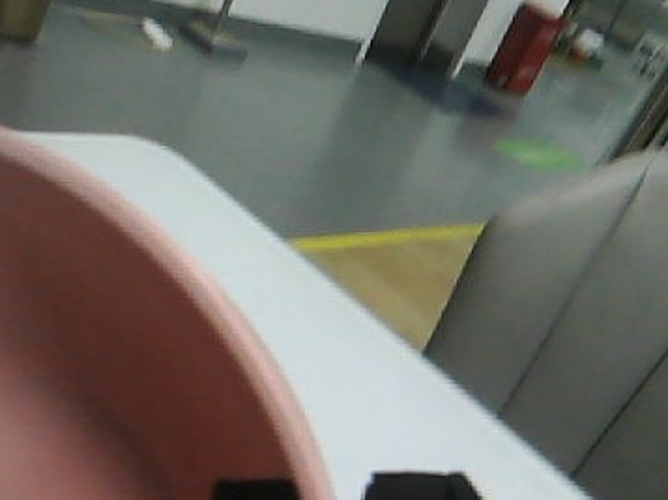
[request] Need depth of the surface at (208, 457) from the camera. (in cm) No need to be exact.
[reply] I'd estimate 14 centimetres.
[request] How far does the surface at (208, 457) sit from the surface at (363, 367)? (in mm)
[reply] The distance is about 512 millimetres.
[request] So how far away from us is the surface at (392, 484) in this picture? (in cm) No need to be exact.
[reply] Somewhere near 11 centimetres.
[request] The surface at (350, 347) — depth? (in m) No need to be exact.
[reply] 0.66 metres, roughly.
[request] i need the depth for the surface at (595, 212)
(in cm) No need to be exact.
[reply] I'd estimate 97 centimetres.
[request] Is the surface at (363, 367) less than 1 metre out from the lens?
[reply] Yes
